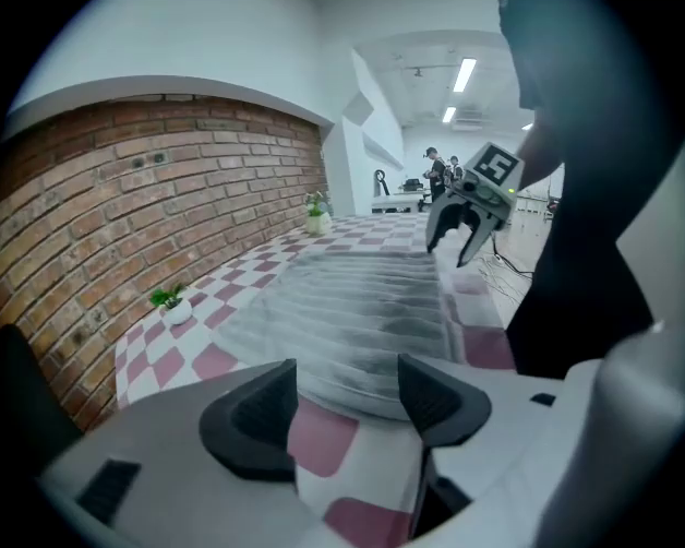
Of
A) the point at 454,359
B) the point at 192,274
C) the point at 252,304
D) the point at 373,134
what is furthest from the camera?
the point at 373,134

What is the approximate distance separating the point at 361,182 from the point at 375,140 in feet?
3.339

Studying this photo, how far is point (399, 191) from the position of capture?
129.72 inches

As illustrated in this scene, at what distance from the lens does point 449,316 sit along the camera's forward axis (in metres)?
0.207

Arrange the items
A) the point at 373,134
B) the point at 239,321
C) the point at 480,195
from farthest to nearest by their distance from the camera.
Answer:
the point at 373,134 → the point at 239,321 → the point at 480,195

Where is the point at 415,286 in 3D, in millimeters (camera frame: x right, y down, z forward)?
(131, 23, 281)

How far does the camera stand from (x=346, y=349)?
7.63 inches

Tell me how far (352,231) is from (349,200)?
2.290 ft

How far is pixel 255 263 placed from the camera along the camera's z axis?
20.20 inches

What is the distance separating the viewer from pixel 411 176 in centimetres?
442.1

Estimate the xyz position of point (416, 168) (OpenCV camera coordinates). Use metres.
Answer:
(2.236, -3.236, 4.265)

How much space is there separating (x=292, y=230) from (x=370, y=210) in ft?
3.159

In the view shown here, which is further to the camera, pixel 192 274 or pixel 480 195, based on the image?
pixel 192 274

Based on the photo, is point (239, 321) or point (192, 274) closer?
point (239, 321)

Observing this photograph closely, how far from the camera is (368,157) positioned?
1.994 metres

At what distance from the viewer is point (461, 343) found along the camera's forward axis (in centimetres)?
16.6

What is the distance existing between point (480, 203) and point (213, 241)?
2.574 ft

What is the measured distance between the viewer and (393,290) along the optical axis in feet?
0.922

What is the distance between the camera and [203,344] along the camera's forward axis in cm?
22.3

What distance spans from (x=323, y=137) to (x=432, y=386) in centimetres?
147.6

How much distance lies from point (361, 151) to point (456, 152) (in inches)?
181.21

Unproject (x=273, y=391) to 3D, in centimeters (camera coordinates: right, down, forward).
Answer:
(-3.8, 6.5, 7.5)
